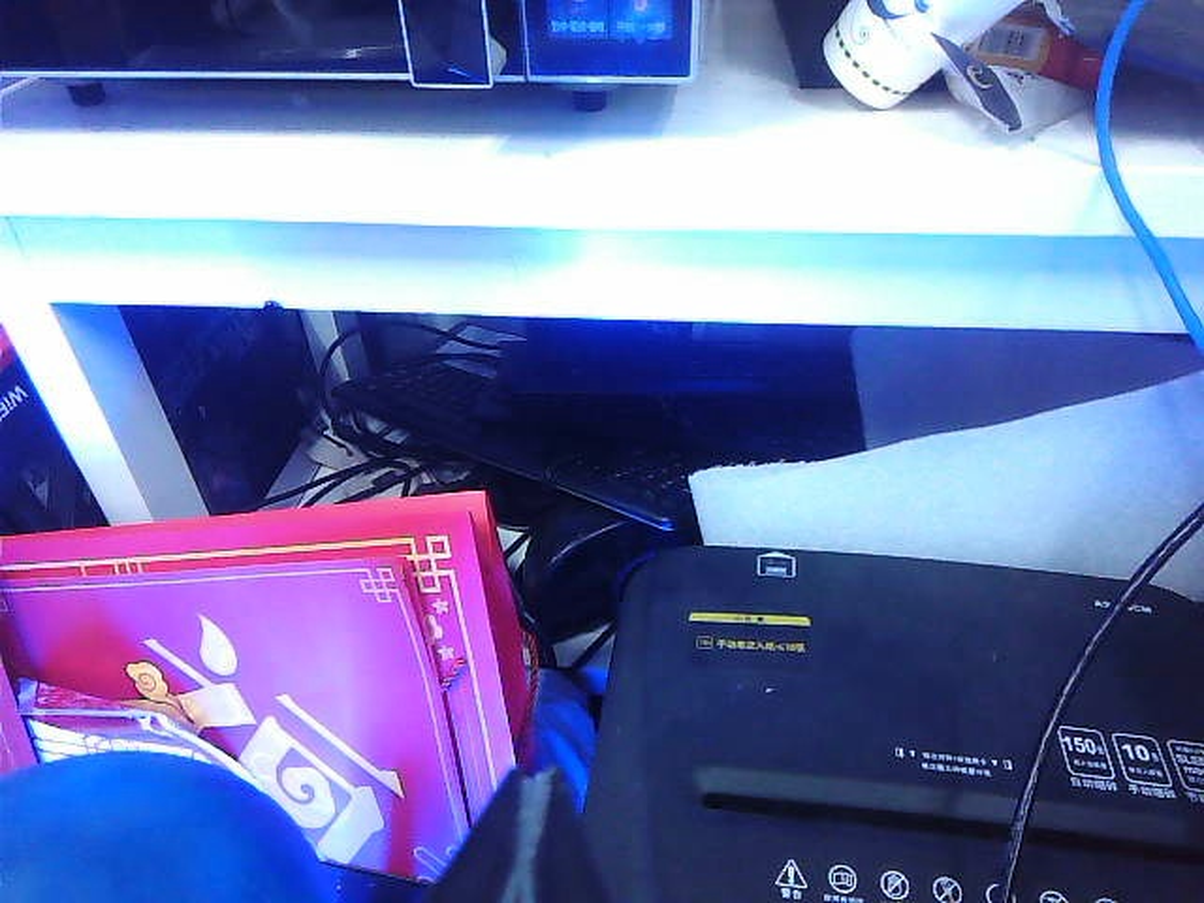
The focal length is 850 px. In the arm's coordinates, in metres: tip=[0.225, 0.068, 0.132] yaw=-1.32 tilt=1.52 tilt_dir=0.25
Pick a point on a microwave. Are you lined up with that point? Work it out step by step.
Microwave: at (285, 34)
Going straight down, the gripper lands: below the picture
Gap right in the picture ≈ -0.161 m
Gap up in the picture ≈ 0.409 m
Picture right, in the arm's axes = (cos(yaw), sin(yaw)) = (cos(-1.32), sin(-1.32)) = (0.248, -0.969)
Picture up, in the arm's axes = (-sin(yaw), cos(yaw)) = (0.969, 0.248)
Move = gap right * picture right + gap up * picture up = -0.161 * (0.248, -0.969) + 0.409 * (0.969, 0.248) = (0.356, 0.257) m
New position = tip + move = (0.225, 0.068) + (0.356, 0.257) = (0.581, 0.325) m
Distance to move = sqrt(0.356^2 + 0.257^2) = 0.439 m
Lined up (within 0.02 m)? 0.439 >= 0.02, so no
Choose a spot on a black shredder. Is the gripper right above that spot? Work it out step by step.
Black shredder: at (903, 736)
Going straight down, the gripper lands: below the picture
Gap right in the picture ≈ 0.132 m
Gap up in the picture ≈ 0.202 m
Picture right, in the arm's axes = (cos(yaw), sin(yaw)) = (cos(-1.32), sin(-1.32)) = (0.248, -0.969)
Picture up, in the arm's axes = (-sin(yaw), cos(yaw)) = (0.969, 0.248)
Move = gap right * picture right + gap up * picture up = 0.132 * (0.248, -0.969) + 0.202 * (0.969, 0.248) = (0.228, -0.078) m
New position = tip + move = (0.225, 0.068) + (0.228, -0.078) = (0.453, -0.010) m
Distance to move = sqrt(0.228^2 + (-0.078)^2) = 0.241 m
Lined up (within 0.02 m)? 0.241 >= 0.02, so no
